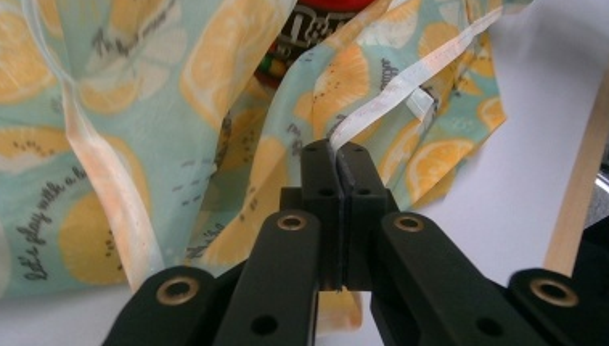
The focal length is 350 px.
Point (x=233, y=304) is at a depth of 5.4 centimetres.
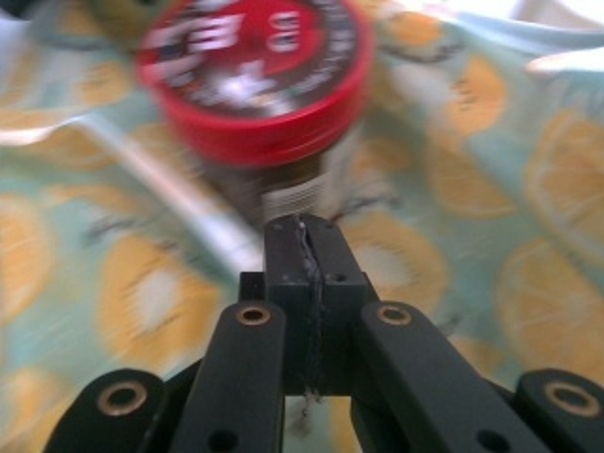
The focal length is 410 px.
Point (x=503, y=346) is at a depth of 13.2 centimetres.
